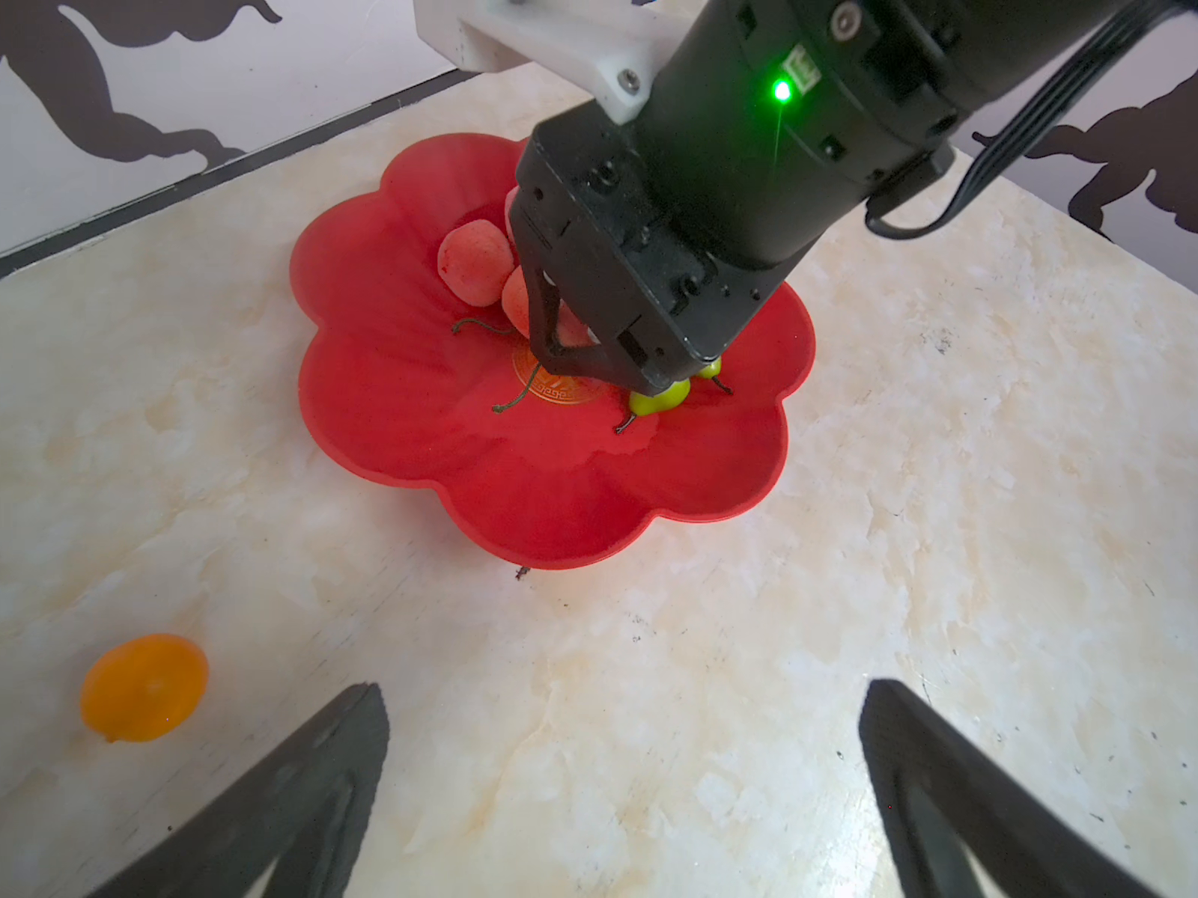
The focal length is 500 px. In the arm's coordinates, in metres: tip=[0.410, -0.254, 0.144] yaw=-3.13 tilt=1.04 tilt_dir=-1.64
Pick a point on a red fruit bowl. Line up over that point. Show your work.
Red fruit bowl: pixel (390, 403)
Spot straight below the gripper: (567, 744)
Offset right in the picture ≈ -0.090 m
Offset up in the picture ≈ 0.125 m
Picture right, in the arm's axes = (cos(yaw), sin(yaw)) = (cos(-3.13), sin(-3.13)) = (-1.000, -0.012)
Picture up, in the arm's axes = (-sin(yaw), cos(yaw)) = (0.012, -1.000)
Move = offset right × picture right + offset up × picture up = -0.090 × (-1.000, -0.012) + 0.125 × (0.012, -1.000) = (0.091, -0.124) m
New position = tip + move = (0.410, -0.254) + (0.091, -0.124) = (0.501, -0.378) m
Length of the move = √(0.091² + (-0.124)²) = 0.154 m
Lined up to begin with (within 0.02 m)? 0.154 ≥ 0.02, so no
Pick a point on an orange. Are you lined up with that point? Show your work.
Orange: pixel (142, 685)
Spot straight below the gripper: (567, 744)
Offset right in the picture ≈ -0.145 m
Offset up in the picture ≈ 0.015 m
Picture right, in the arm's axes = (cos(yaw), sin(yaw)) = (cos(-3.13), sin(-3.13)) = (-1.000, -0.012)
Picture up, in the arm's axes = (-sin(yaw), cos(yaw)) = (0.012, -1.000)
Move = offset right × picture right + offset up × picture up = -0.145 × (-1.000, -0.012) + 0.015 × (0.012, -1.000) = (0.145, -0.013) m
New position = tip + move = (0.410, -0.254) + (0.145, -0.013) = (0.555, -0.267) m
Length of the move = √(0.145² + (-0.013)²) = 0.146 m
Lined up (within 0.02 m)? 0.146 ≥ 0.02, so no
